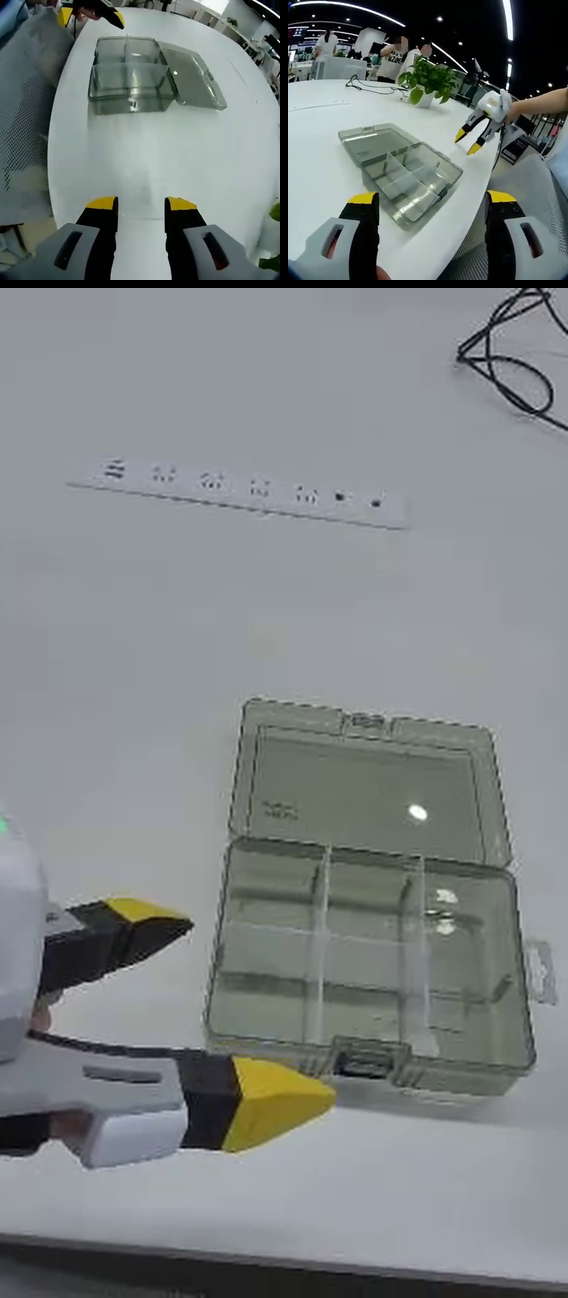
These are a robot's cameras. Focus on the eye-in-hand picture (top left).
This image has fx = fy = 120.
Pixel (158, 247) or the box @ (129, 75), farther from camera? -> box @ (129, 75)
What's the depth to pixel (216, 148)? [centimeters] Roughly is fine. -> 19
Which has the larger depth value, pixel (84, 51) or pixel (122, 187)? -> pixel (84, 51)
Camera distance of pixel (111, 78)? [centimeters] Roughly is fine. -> 20
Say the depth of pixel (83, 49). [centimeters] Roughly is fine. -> 22
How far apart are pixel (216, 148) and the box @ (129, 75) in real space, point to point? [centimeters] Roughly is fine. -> 20
